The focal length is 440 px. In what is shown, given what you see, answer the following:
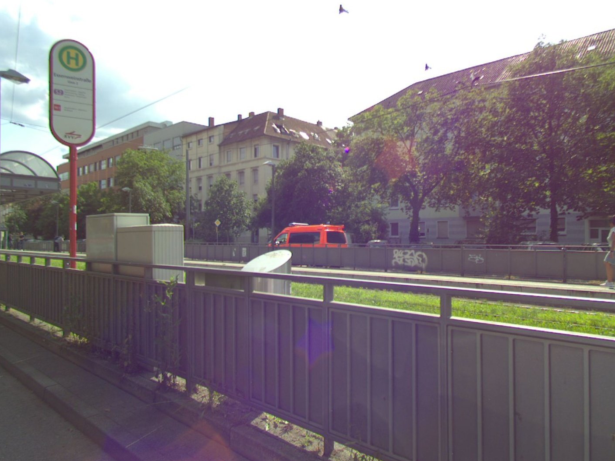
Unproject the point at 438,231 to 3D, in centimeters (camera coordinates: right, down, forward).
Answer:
(1257, 13, 4181)

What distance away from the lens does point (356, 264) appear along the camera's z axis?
654 inches

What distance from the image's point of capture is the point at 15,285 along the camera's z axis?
6.72m

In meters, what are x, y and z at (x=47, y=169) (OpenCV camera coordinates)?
(-6.10, -1.40, 10.28)

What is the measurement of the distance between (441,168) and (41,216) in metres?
73.0

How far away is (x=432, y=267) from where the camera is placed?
1443 centimetres

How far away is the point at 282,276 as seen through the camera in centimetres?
1579

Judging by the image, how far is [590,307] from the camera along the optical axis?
9222 mm

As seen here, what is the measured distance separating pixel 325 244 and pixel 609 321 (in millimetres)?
13262

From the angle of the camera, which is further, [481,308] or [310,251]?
[310,251]

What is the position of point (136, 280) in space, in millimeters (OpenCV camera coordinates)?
(-1547, 438, 3952)

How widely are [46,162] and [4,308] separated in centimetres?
382

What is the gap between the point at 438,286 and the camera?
11.6m

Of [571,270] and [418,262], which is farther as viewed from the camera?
[418,262]

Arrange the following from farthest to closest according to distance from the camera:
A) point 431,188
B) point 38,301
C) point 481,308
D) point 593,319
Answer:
point 431,188 > point 481,308 > point 593,319 > point 38,301

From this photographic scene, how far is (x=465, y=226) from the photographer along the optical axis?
39.9m

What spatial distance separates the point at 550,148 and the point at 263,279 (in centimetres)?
1772

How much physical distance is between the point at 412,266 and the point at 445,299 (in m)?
4.83

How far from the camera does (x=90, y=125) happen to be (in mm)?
5888

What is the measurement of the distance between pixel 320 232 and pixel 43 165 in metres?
12.4

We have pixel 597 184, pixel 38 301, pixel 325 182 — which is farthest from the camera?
pixel 325 182

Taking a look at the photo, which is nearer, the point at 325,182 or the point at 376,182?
the point at 376,182

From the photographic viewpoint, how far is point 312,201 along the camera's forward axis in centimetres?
3340
